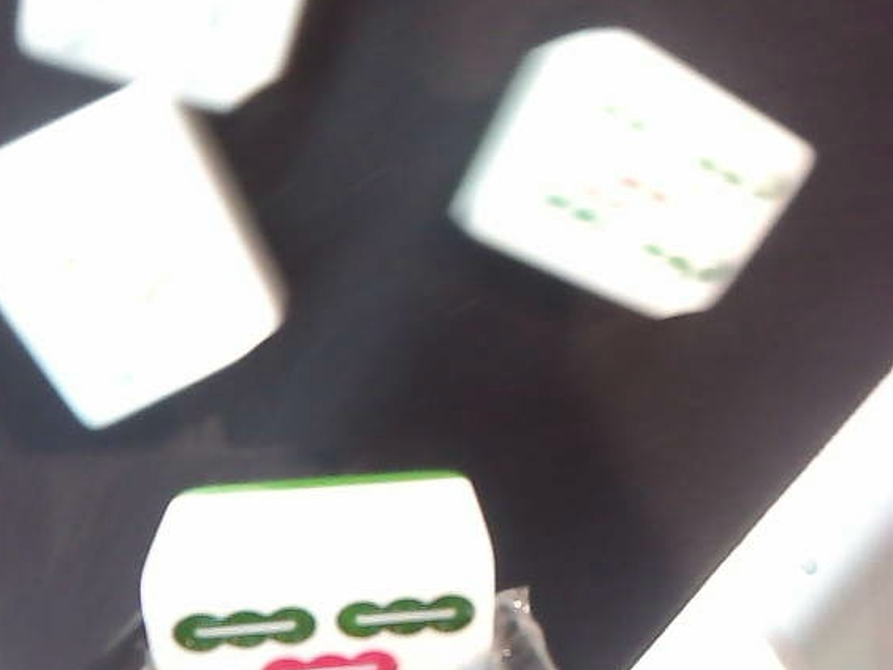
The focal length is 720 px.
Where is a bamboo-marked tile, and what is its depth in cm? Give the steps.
Location: (319, 616)
Opposite edges: (143, 611), (496, 597)
Size in pixels = √((496 − 143)² + (611 − 597)²) = 353 px
Physical size ≈ 4.6 cm
Depth = focal length × physical size / size in pixels = 720 × 4.6 / 353 = 9.4 cm
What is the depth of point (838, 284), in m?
0.163
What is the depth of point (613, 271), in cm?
13.3
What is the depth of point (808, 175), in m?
0.152
